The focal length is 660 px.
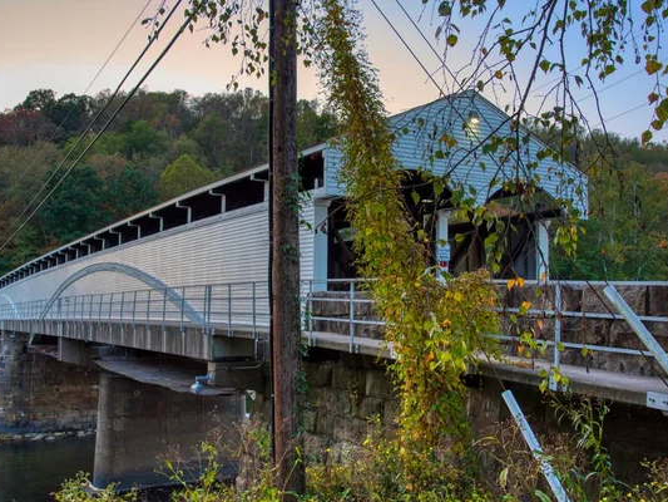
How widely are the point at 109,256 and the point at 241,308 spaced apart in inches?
567

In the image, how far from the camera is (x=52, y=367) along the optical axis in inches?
1371

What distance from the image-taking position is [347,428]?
902 centimetres

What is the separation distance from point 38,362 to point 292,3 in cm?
3260

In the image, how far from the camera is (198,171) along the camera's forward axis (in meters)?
66.8

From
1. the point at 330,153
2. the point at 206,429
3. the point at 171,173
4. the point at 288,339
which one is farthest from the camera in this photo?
the point at 171,173

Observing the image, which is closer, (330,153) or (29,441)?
(330,153)

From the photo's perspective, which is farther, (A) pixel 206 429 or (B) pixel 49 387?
(B) pixel 49 387

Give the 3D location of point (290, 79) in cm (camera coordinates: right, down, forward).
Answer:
(-46, -181, 703)

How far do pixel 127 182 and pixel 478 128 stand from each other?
56508 millimetres

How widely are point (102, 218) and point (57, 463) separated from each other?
140 ft

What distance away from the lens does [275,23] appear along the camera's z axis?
703 centimetres

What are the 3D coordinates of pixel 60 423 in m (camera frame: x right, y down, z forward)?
(-13.79, 8.70, 33.26)

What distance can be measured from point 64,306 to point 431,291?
3267 centimetres

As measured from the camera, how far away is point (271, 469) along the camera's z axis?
6.28 meters

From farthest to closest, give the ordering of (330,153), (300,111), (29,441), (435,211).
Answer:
1. (29,441)
2. (330,153)
3. (300,111)
4. (435,211)

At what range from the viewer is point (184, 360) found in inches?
739

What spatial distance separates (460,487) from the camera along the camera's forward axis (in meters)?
5.95

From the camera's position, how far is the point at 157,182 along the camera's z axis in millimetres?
74246

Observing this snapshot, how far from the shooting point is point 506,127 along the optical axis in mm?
16196

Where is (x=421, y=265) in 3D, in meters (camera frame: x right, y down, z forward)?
(0.87, 0.14, 6.61)

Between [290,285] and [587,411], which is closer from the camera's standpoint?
[587,411]

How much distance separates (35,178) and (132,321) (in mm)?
58560
